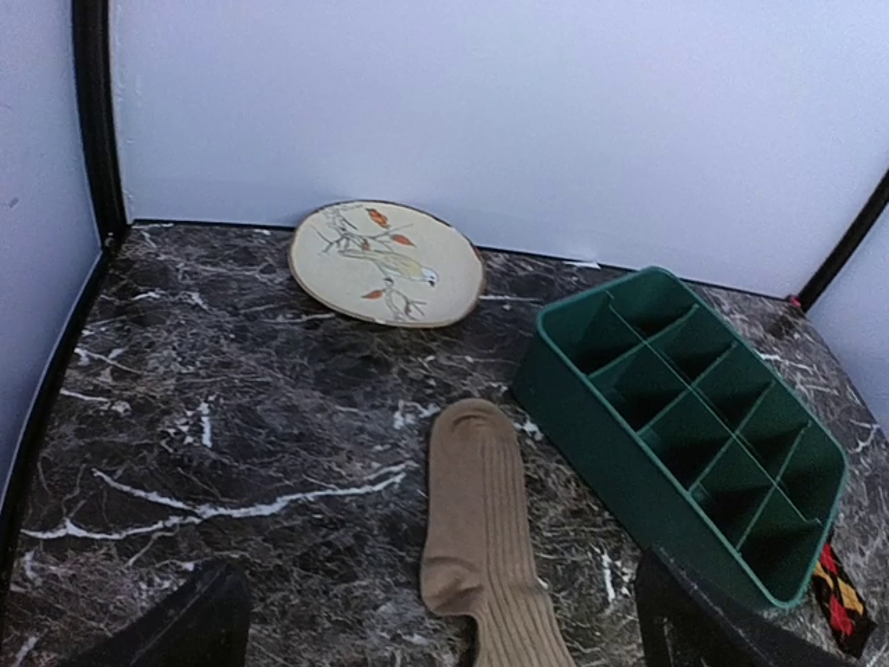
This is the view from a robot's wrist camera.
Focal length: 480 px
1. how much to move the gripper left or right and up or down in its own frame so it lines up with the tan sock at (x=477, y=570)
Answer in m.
right 0.026 metres, down 0.174 metres
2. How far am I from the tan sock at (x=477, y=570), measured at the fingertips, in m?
0.226 metres
